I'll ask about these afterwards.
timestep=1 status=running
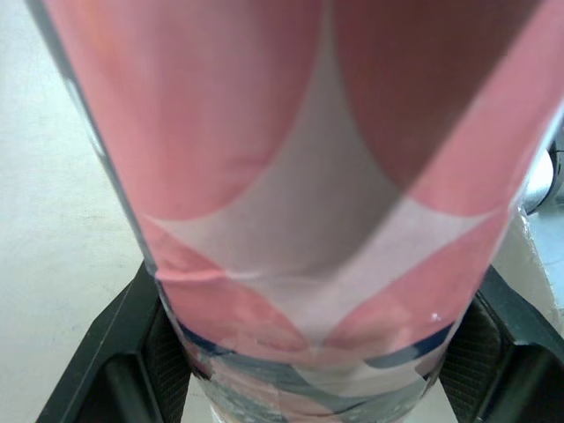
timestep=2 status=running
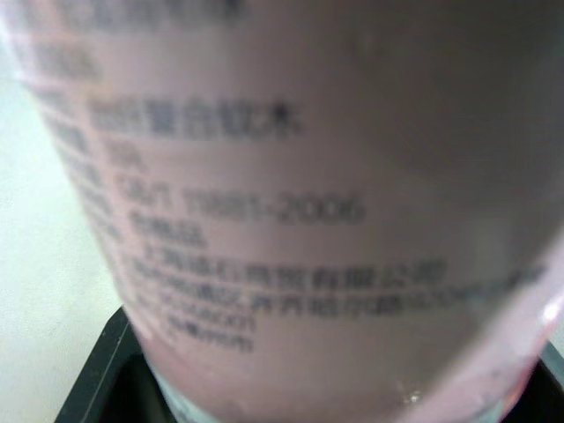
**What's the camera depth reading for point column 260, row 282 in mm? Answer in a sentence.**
The camera is 61 millimetres from point column 260, row 282.

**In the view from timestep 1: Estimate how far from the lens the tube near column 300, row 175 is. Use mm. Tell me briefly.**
Maybe 47 millimetres.

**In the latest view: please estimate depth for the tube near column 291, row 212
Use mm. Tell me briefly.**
About 54 millimetres.

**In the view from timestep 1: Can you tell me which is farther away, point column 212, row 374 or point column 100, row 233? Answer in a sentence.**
The more distant is point column 100, row 233.

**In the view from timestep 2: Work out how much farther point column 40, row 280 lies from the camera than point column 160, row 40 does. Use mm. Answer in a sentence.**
My estimate is 55 millimetres.

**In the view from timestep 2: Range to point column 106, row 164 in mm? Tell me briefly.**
About 64 millimetres.

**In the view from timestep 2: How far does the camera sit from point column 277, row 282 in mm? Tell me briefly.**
60 millimetres.

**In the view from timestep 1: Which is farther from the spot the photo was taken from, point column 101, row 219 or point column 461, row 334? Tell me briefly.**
point column 101, row 219

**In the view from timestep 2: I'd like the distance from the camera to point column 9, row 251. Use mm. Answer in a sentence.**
It's 106 millimetres away.

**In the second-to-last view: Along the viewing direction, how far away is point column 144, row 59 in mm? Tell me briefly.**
42 millimetres from the camera.

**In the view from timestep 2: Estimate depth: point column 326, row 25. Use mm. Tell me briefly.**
About 42 millimetres.

